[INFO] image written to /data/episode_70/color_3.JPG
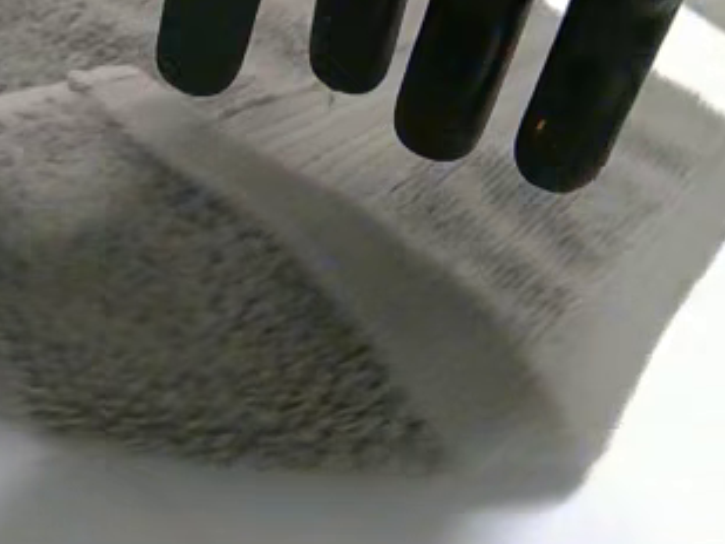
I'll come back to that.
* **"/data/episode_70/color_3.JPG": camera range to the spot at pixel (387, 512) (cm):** 16
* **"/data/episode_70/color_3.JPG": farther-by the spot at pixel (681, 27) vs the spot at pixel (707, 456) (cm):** 34
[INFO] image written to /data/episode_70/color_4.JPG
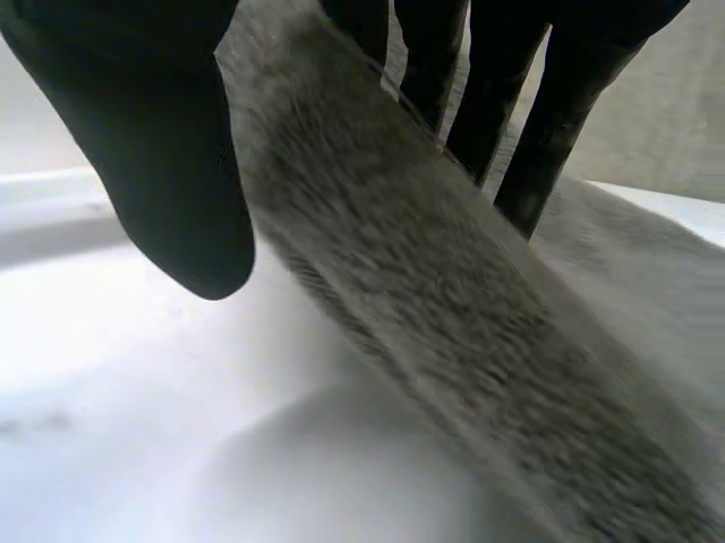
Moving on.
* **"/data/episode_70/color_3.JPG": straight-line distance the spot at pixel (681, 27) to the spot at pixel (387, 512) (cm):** 47
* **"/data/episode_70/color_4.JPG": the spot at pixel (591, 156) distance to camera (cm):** 62
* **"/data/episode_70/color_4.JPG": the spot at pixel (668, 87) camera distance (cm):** 54
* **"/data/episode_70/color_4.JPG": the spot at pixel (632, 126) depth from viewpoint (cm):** 58
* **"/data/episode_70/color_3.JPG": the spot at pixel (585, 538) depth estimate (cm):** 18
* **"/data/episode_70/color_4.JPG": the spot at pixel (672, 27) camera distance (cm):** 53
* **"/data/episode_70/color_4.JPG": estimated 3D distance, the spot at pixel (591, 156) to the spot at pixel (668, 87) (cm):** 12
